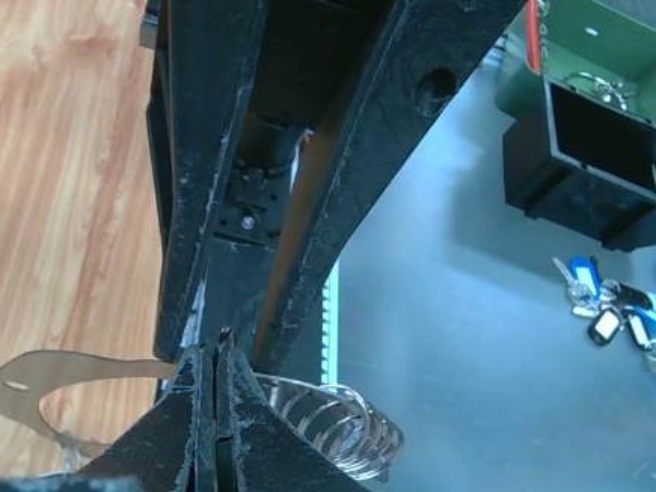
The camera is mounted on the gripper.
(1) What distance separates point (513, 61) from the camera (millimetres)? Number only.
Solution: 801
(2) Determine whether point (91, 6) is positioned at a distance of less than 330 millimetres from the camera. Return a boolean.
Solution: False
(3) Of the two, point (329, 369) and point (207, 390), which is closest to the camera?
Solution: point (207, 390)
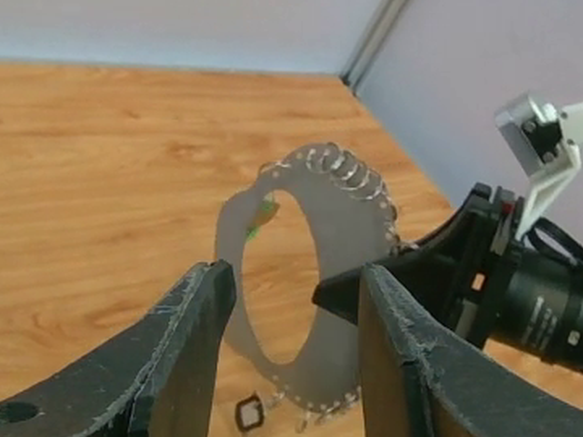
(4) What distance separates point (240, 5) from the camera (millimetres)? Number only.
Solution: 901
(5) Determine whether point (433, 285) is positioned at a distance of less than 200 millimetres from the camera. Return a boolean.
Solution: False
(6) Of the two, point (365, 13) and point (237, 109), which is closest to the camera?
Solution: point (237, 109)
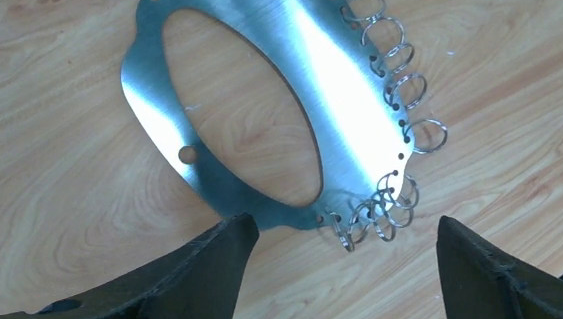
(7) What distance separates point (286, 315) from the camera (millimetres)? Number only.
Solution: 232
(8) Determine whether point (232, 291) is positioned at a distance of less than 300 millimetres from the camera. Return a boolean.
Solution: True
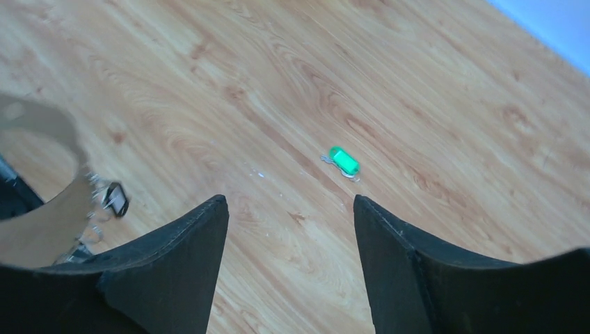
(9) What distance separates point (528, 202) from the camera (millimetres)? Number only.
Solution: 426
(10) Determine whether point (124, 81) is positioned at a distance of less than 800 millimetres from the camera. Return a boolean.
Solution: True
